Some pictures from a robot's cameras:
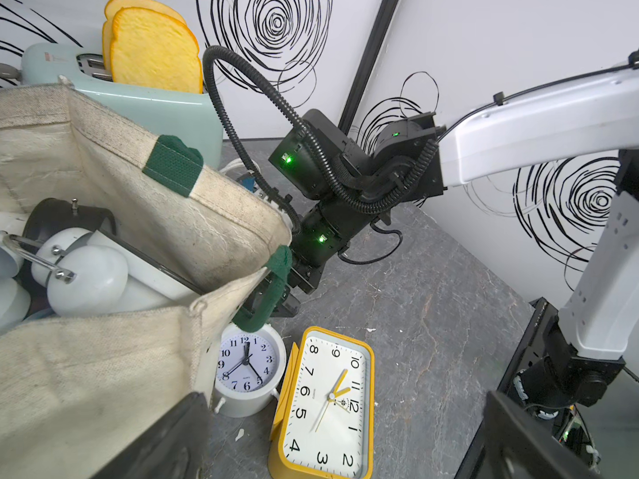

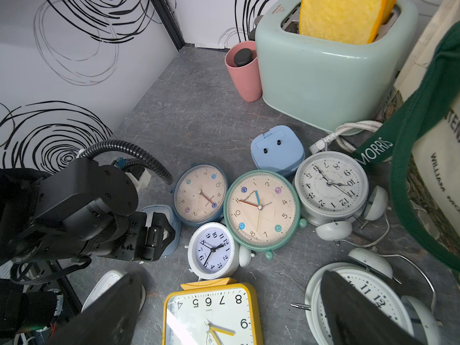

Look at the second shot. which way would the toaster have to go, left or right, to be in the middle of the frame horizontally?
left
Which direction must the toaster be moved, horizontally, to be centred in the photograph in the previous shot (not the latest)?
right
